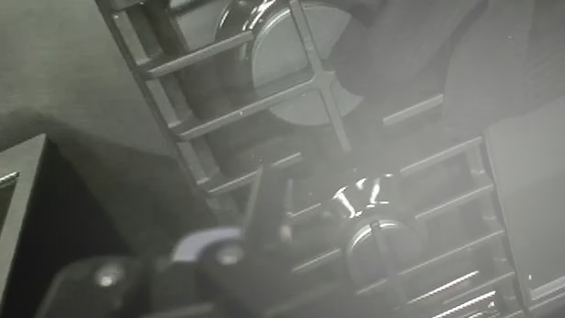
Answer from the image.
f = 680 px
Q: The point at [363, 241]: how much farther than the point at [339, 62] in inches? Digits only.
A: 4.7
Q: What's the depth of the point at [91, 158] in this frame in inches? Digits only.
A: 24.8
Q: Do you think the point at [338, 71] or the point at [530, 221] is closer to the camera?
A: point at [338, 71]
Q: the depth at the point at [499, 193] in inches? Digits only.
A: 24.6
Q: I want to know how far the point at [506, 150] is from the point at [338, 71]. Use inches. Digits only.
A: 7.4
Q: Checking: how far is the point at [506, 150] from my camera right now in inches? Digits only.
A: 23.8
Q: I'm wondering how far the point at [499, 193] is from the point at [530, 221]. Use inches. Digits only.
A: 2.2
